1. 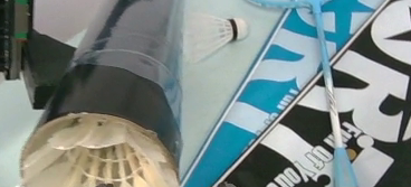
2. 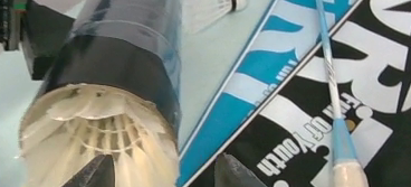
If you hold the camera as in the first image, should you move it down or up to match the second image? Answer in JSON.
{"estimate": "down"}
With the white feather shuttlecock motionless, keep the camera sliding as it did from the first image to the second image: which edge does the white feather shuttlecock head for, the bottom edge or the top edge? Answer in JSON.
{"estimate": "the top edge"}
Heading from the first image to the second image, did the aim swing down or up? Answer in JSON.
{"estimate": "down"}
